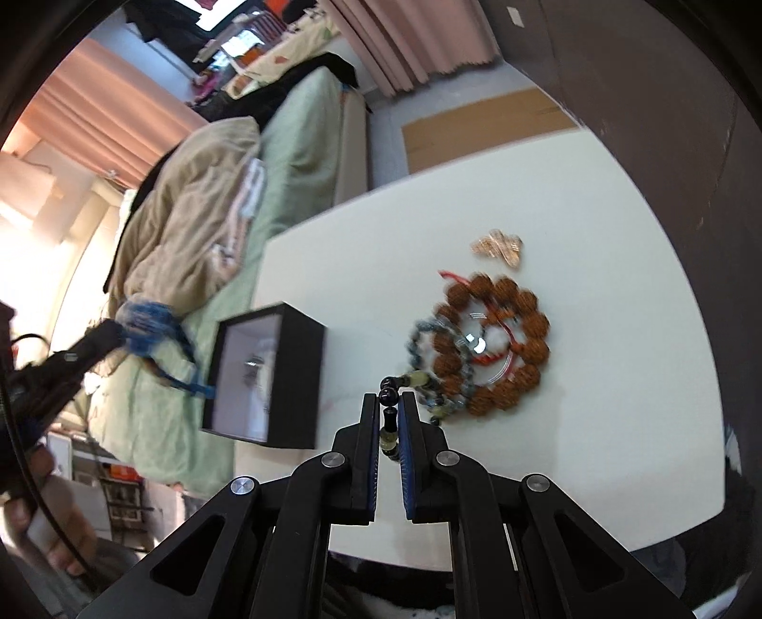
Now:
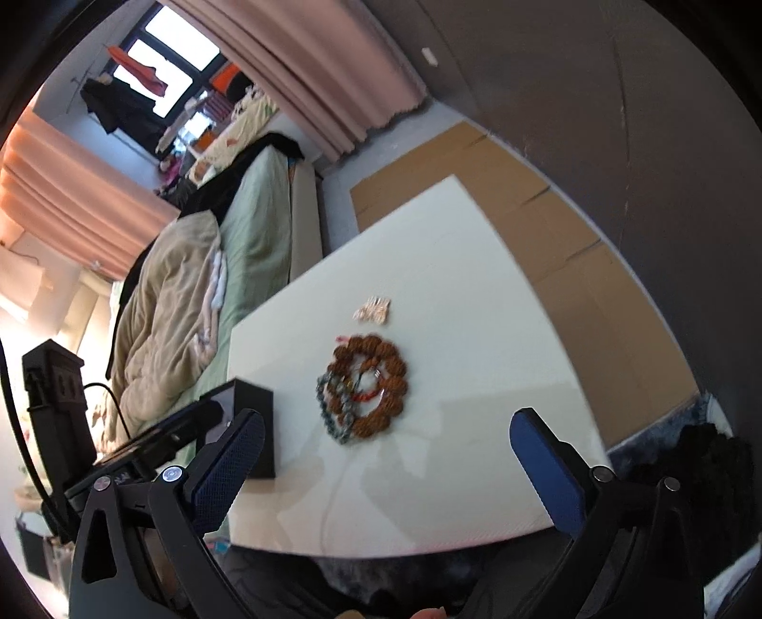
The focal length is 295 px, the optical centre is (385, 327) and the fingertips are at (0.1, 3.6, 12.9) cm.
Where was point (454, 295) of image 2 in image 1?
[606, 255]
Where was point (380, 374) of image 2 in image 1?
[509, 331]
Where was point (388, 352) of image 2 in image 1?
[530, 305]
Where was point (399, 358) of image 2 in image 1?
[542, 315]
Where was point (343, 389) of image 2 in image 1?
[464, 344]
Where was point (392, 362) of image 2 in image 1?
[537, 319]
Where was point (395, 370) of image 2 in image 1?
[541, 331]
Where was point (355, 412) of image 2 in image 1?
[467, 378]
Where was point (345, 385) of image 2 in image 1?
[463, 339]
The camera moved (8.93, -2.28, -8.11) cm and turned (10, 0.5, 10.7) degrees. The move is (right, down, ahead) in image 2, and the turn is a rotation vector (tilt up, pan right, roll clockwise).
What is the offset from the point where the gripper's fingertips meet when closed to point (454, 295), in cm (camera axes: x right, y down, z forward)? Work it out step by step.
Same point in image 1: (606, 255)
Lens distortion: too large to triangulate
Depth ≈ 25.6 cm
Right of the camera ≈ 6.2 cm
Down from the camera ≈ -2.9 cm
From the fingertips = (right, down, depth) − fingertips = (6.2, -2.9, 25.6) − (0.1, 3.6, 12.9) = (6.1, -6.5, 12.7) cm
Would the fingertips close on that exact spot? no
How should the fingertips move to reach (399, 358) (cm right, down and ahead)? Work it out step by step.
Same point in image 1: (542, 315)
Lens distortion: too large to triangulate
Depth ≈ 25.4 cm
Right of the camera = (x − centre x) × depth / focal length = (399 − 385) × 25.4 / 295 = 1.2 cm
Down from the camera = (y − centre y) × depth / focal length = (358 − 327) × 25.4 / 295 = 2.7 cm
From the fingertips = (right, down, depth) − fingertips = (1.2, 2.7, 25.4) − (0.1, 3.6, 12.9) = (1.1, -0.9, 12.5) cm
Would the fingertips close on that exact spot? no
